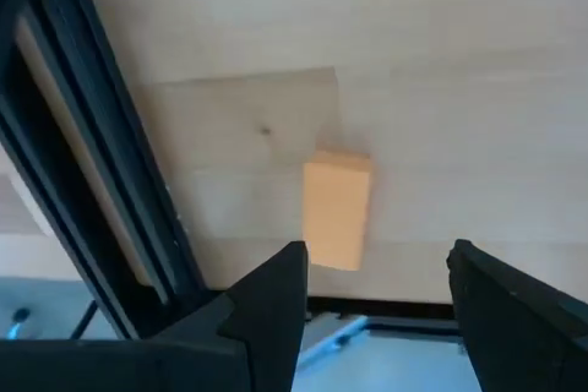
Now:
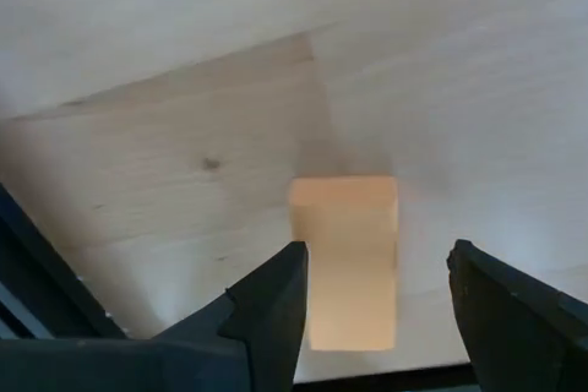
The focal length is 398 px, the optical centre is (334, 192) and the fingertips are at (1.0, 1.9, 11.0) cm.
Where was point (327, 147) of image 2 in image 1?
[337, 131]
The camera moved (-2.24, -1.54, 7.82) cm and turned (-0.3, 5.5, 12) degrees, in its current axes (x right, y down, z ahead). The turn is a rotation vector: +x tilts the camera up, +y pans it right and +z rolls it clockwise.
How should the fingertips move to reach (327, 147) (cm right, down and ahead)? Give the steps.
In image 1: (337, 131)
Lens distortion: small
With the camera's turn undone = (337, 131) rotated by (0.3, -5.5, -12) degrees = (286, 133)
Parallax in x = 286 - 327 = -41 px
Pixels from centre = 286 - 334 = -48 px
Depth = (focal length * move right - pixels from centre * move ahead) / parallax = (398 * (-2.24) - (-48) * 7.82) / (-41) = (-891.52 - (-375.36)) / (-41) = -516.16 / (-41) = 12.6 cm
Right of the camera = (x - centre x) * depth / focal length = (327 - 334) * 12.6 / 398 = -0.2 cm
Down from the camera = (y - centre y) * depth / focal length = (147 - 192) * 12.6 / 398 = -1.4 cm
Offset = (right, down, depth) - fingertips = (-0.2, -1.4, 12.6) - (1.0, 1.9, 11.0) = (-1.2, -3.3, 1.6) cm
Between the fingers? no
